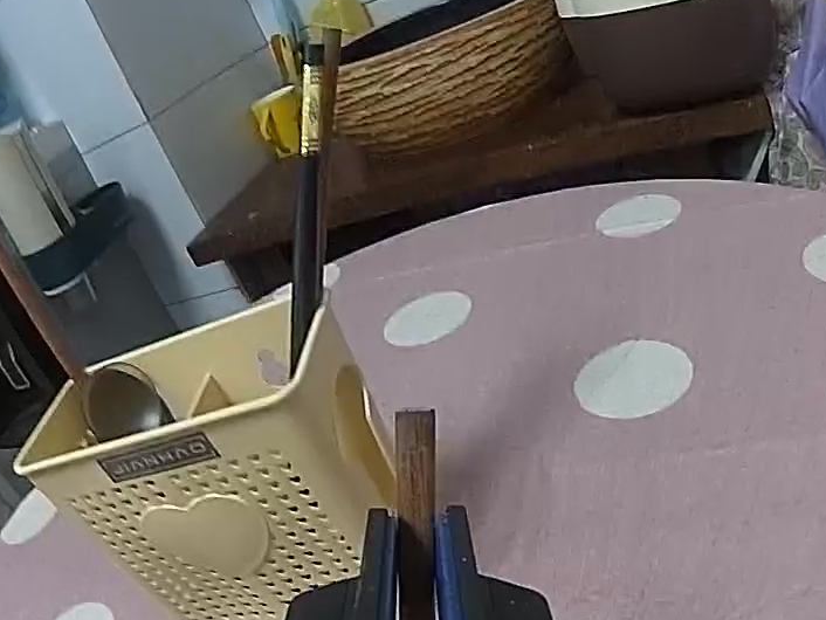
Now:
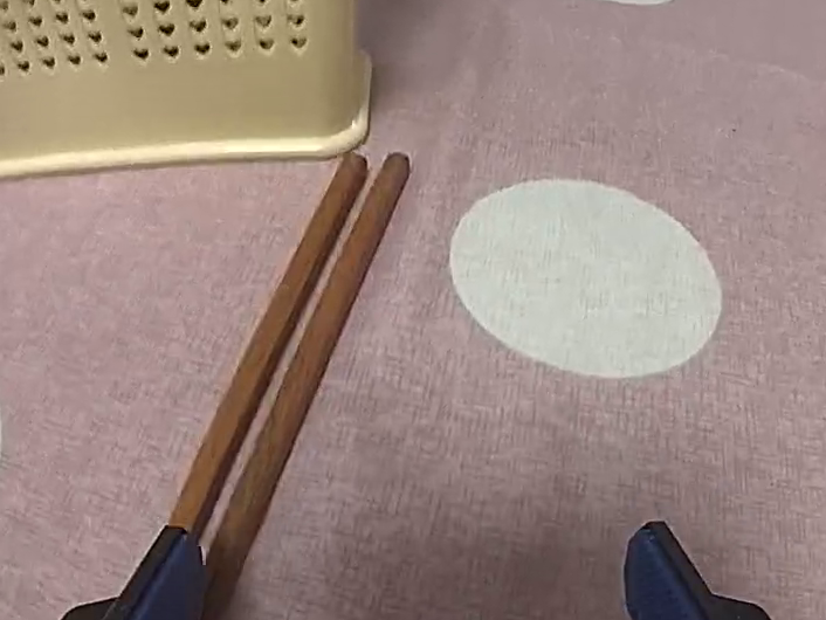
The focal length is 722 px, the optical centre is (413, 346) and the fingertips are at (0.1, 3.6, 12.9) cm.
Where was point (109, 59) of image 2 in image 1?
[275, 612]
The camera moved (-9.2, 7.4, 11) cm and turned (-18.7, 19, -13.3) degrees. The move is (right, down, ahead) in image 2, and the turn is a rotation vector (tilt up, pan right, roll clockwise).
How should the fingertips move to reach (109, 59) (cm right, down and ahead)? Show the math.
Same point in image 1: (275, 612)
Lens distortion: too large to triangulate
Depth ~ 17.7 cm
Right of the camera ~ -8.5 cm
Down from the camera ~ -8.0 cm
From the fingertips = (right, down, depth) - fingertips = (-8.5, -8.0, 17.7) - (0.1, 3.6, 12.9) = (-8.6, -11.6, 4.8) cm
Between the fingers? no
